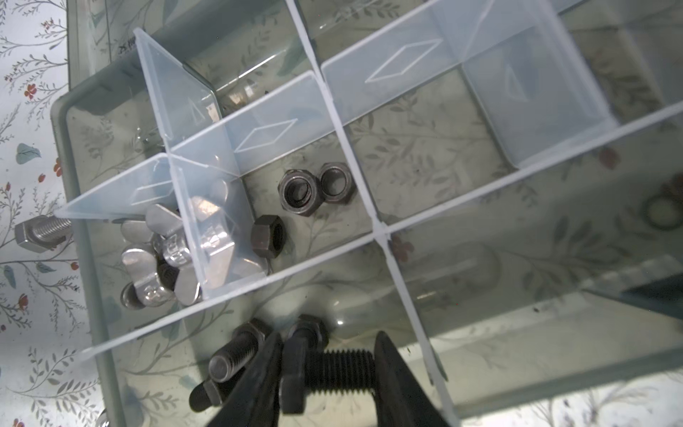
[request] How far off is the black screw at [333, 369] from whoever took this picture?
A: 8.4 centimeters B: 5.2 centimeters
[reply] A
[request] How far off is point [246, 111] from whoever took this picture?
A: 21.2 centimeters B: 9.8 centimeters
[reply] B
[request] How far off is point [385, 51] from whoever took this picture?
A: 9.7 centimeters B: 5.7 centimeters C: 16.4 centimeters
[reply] A
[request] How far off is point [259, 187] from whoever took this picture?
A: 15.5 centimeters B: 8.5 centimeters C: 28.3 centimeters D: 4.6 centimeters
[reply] A
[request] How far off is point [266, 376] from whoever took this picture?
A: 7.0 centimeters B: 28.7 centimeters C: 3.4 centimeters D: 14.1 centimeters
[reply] A
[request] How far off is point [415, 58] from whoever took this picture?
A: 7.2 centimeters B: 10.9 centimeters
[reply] B
